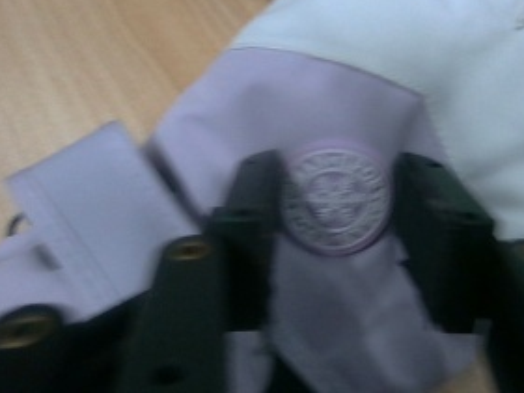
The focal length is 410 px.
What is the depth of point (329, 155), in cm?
10.2
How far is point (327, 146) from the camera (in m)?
0.10
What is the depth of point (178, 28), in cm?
14.6
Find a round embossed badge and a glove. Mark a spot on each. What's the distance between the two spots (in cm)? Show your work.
Round embossed badge: at (338, 190), depth ≈ 10.1 cm
Glove: at (485, 58), depth ≈ 12.1 cm
Gap in the image plane ≈ 6.0 cm
Depth gap = 12.1 − 10.1 = 2.0 cm
Total distance = √(gap in the image plane² + depth gap²) = √(6.0² + 2.0²) = 6.3 cm
